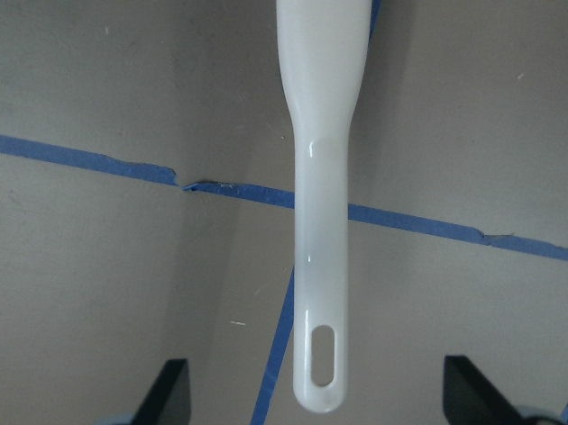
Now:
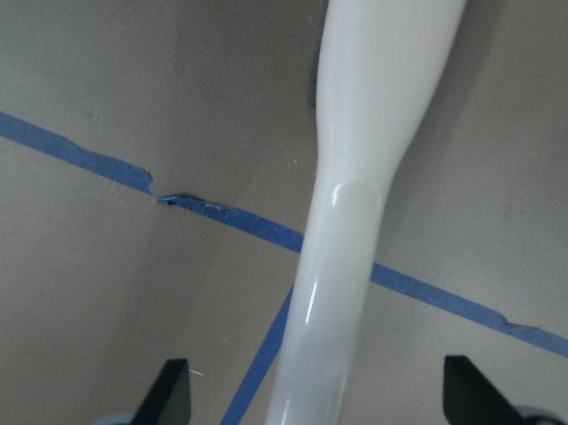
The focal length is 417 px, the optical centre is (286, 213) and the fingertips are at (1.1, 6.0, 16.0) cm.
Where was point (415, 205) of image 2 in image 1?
[384, 153]
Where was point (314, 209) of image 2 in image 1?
[299, 167]
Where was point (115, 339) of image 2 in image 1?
[171, 307]
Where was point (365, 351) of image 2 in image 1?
[372, 281]
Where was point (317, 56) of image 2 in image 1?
[278, 55]
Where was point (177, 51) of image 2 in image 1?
[176, 72]
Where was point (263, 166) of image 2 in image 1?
[258, 146]
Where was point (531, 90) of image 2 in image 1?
[456, 41]
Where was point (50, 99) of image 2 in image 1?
[88, 128]
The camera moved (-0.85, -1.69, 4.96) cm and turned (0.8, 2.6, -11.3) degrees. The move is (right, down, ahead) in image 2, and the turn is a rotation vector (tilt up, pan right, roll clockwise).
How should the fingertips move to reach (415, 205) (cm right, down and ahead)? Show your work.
Match in image 1: (384, 153)
Lens distortion: small
With the camera's turn undone = (384, 153) rotated by (-0.8, -2.6, 11.3) degrees = (373, 178)
Disparity in x = 373 - 415 = -42 px
Pixels from centre = 373 - 286 = 87 px
Depth = (focal length * move right - pixels from centre * move ahead) / disparity = (417 * (-0.85) - 87 * 4.96) / (-42) = (-354.45 - 431.52) / (-42) = -785.97 / (-42) = 18.7 cm
Right of the camera = (x - centre x) * depth / focal length = (415 - 286) * 18.7 / 417 = 5.8 cm
Down from the camera = (y - centre y) * depth / focal length = (205 - 213) * 18.7 / 417 = -0.4 cm
Offset = (right, down, depth) - fingertips = (5.8, -0.4, 18.7) - (1.1, 6.0, 16.0) = (4.7, -6.4, 2.7) cm
If I closed now, would that point be between the fingertips? no
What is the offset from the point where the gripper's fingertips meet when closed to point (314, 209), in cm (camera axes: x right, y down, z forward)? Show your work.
Match in image 1: (299, 167)
Lens distortion: small
With the camera's turn undone = (299, 167) rotated by (-0.8, -2.6, 11.3) degrees = (288, 174)
Disparity in y = 174 - 209 = -35 px
Pixels from centre = 174 - 213 = -39 px
Depth = (focal length * move down - pixels from centre * move ahead) / disparity = (417 * (-1.69) - (-39) * 4.96) / (-35) = (-704.73 - (-193.44)) / (-35) = -511.29 / (-35) = 14.6 cm
Right of the camera = (x - centre x) * depth / focal length = (314 - 286) * 14.6 / 417 = 1.0 cm
Down from the camera = (y - centre y) * depth / focal length = (209 - 213) * 14.6 / 417 = -0.1 cm
Offset = (right, down, depth) - fingertips = (1.0, -0.1, 14.6) - (1.1, 6.0, 16.0) = (-0.1, -6.1, -1.4) cm
If I closed now, would that point be between the fingertips? no
